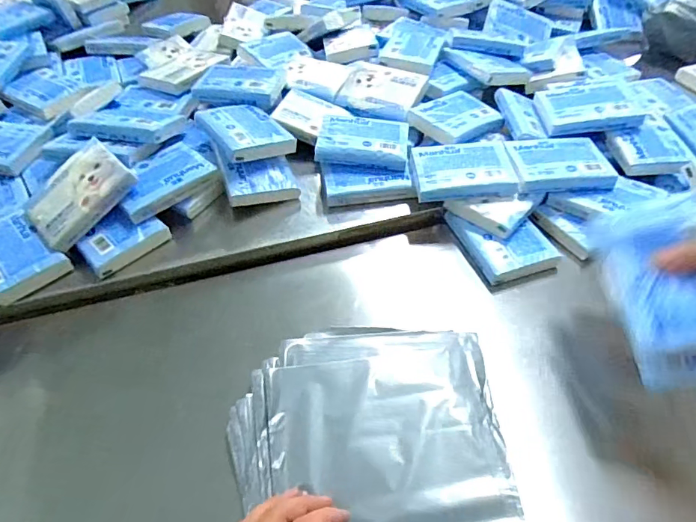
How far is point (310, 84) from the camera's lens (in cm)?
68.4

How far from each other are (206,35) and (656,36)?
2.574ft

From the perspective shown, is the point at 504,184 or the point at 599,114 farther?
the point at 599,114

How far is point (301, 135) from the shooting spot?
0.61 m

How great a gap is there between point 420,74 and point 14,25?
2.286ft

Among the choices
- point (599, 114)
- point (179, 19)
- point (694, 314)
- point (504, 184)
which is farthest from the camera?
point (179, 19)

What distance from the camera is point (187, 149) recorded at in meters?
0.57

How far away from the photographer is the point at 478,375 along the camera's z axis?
0.43m

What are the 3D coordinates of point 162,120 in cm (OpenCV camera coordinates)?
(-24.1, -18.4, 59.3)

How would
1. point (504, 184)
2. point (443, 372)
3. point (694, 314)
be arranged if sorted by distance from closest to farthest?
point (694, 314), point (443, 372), point (504, 184)

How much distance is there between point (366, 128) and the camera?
0.59 meters

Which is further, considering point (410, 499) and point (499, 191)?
point (499, 191)

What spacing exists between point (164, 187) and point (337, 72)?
1.088 ft

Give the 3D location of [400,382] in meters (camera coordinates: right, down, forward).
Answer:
(0.049, 0.115, 0.432)

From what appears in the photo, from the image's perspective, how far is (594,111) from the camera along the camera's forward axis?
0.59 meters

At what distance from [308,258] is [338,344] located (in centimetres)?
13.0

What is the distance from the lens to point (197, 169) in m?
0.55

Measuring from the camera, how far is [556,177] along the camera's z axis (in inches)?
21.25

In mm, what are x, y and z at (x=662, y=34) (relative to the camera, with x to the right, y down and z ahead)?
(532, -384, 770)

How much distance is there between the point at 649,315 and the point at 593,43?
0.62 meters

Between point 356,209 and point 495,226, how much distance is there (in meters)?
0.17

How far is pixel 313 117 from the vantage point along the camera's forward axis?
63.1 cm
